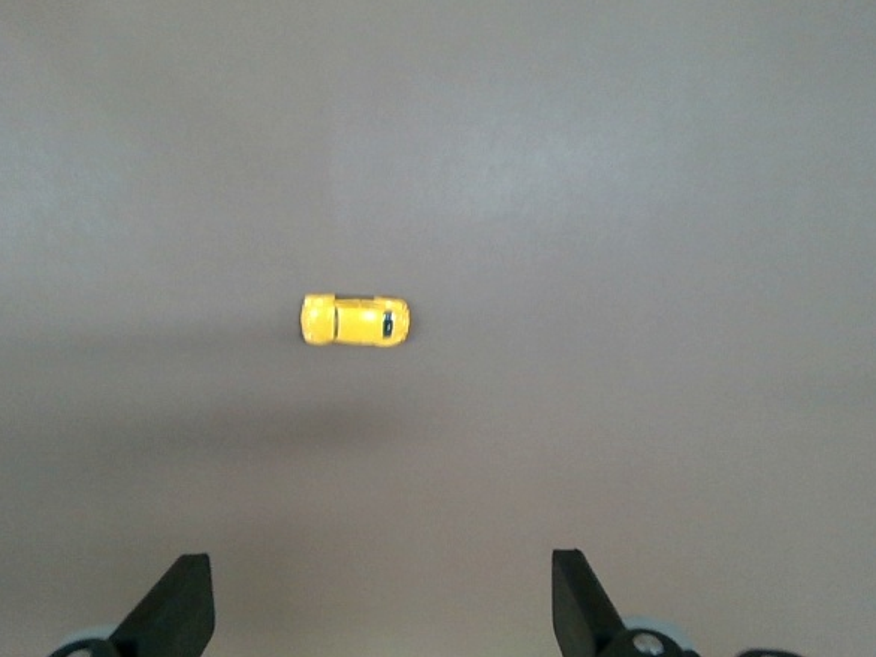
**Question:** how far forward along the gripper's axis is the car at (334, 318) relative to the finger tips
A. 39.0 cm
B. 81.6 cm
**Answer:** A.

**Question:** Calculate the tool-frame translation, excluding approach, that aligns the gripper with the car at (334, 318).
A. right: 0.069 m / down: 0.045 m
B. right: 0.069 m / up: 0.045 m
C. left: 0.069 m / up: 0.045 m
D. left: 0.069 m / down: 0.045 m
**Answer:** C.

